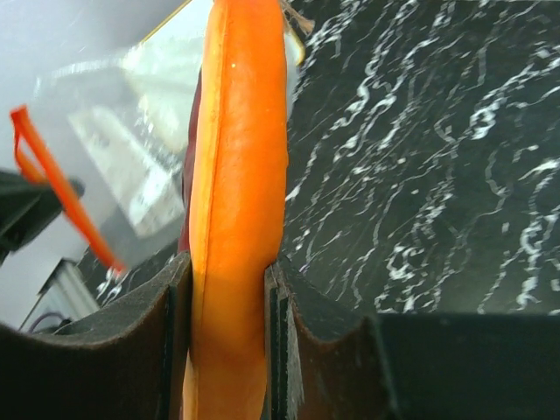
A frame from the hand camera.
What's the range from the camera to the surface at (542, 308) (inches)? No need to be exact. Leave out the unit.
14

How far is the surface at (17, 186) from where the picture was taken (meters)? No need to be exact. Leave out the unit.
0.31

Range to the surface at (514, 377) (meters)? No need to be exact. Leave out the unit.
0.03

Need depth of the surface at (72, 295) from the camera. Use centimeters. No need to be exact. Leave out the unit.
73

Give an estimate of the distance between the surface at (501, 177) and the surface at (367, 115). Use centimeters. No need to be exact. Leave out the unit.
20

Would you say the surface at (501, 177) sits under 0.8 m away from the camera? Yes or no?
Yes.

